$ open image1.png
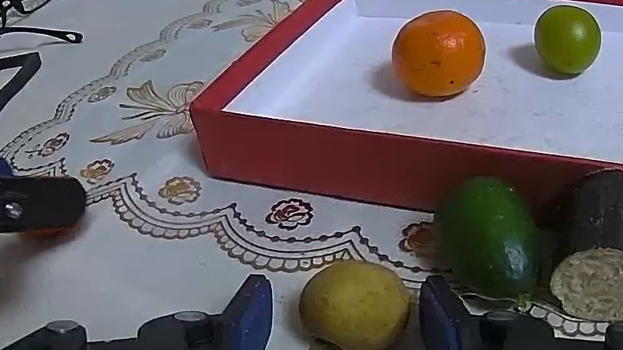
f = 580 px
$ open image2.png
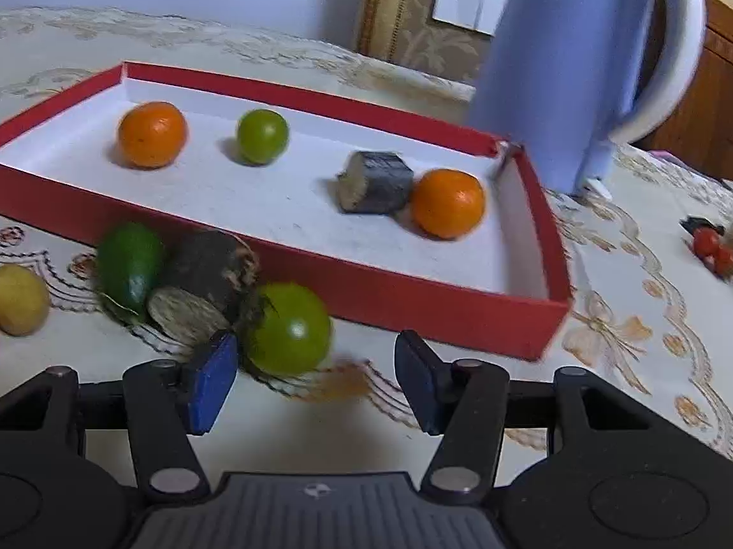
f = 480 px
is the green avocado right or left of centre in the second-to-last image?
Right.
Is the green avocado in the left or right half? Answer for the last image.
Left.
